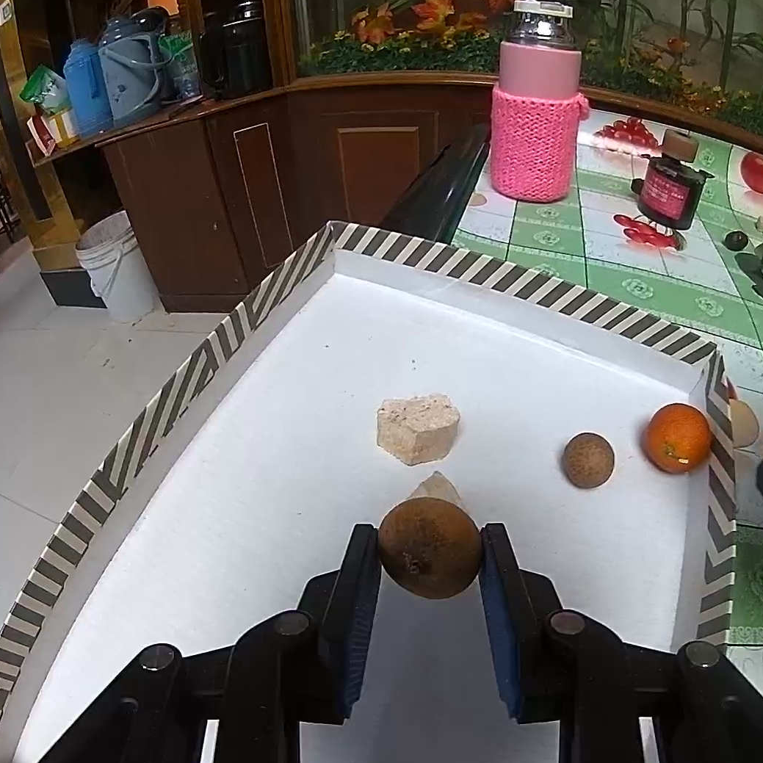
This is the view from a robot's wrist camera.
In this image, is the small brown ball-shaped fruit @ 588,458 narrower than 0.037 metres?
Yes
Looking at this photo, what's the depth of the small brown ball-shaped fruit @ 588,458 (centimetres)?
17.3
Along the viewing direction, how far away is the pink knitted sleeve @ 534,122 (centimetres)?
29.9
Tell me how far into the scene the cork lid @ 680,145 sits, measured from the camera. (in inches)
11.5
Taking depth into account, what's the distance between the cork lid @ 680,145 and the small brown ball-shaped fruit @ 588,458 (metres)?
0.318
